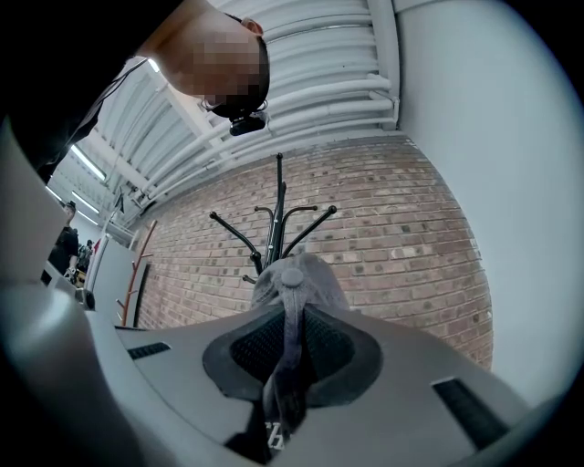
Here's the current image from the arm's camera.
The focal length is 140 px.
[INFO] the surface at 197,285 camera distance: 0.754 metres
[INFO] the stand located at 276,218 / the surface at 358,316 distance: 0.387 metres
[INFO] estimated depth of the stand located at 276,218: 0.437 metres
